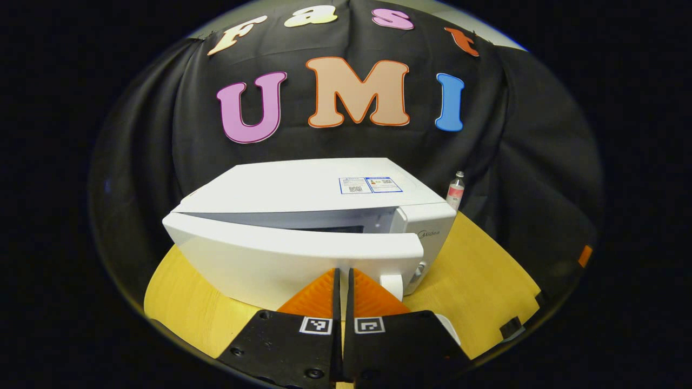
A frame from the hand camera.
Is the point at (351,251) nearer the camera than the yellow table near (481,270), or is it the reverse? Answer in JSON.
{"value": "point at (351,251)"}
Could you work out the distance between the yellow table near (481,270) and the point at (348,176) in inches? No need to be exact. Answer in JSON.
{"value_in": 17}
At what distance from the camera does the point at (201,212) appear in inches? No need to be exact. Answer in JSON.
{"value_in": 6}
Where along the depth axis is the point at (254,155), counting from the camera in inches? No need to be exact. Answer in JSON.
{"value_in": 23}
